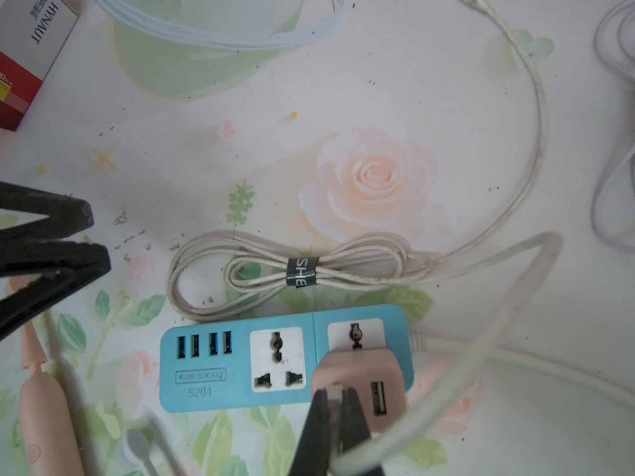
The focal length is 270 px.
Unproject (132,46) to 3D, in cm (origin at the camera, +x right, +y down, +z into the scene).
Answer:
(-18.1, -17.7, 28.4)

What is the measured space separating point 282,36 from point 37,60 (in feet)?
0.778

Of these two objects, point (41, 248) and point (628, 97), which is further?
point (628, 97)

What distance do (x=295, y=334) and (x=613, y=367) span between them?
20.1cm

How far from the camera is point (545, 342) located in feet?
0.534

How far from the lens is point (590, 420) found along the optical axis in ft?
0.489

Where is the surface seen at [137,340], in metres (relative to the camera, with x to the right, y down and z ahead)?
(-0.139, 0.075, 0.215)

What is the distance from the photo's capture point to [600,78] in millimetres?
194

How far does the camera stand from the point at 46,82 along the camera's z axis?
29.2 centimetres

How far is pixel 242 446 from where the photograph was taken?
0.184m

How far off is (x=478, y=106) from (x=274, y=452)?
0.929 feet

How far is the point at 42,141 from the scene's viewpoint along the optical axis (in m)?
0.277

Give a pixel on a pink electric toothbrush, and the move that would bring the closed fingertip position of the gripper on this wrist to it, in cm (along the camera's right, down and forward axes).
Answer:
(42, 412), offset (-19.9, 6.0, 10.3)

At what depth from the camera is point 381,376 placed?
109mm

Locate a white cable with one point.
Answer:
[517,296]

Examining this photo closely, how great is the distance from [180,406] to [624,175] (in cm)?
33.3

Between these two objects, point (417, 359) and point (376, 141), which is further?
point (376, 141)

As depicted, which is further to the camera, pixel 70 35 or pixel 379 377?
pixel 70 35

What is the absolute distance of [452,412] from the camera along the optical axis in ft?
0.538

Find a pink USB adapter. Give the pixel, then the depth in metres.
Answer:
[356, 371], 0.111 metres
